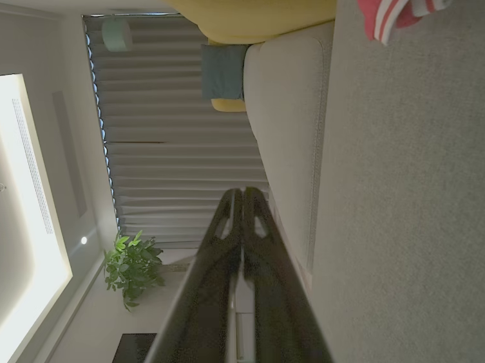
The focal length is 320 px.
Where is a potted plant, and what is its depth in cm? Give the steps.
Pixel: (132, 260)
Edges: (107, 285), (156, 248)
Span in pixels = sqrt((156 - 107)**2 + (285 - 248)**2) = 61 px
True span ~ 68.5 cm
Depth = focal length * true span / span in pixels = 320 * 68.5 / 61 = 359.3 cm
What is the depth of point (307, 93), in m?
0.629
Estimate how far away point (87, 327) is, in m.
3.219
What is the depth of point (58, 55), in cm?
345.5
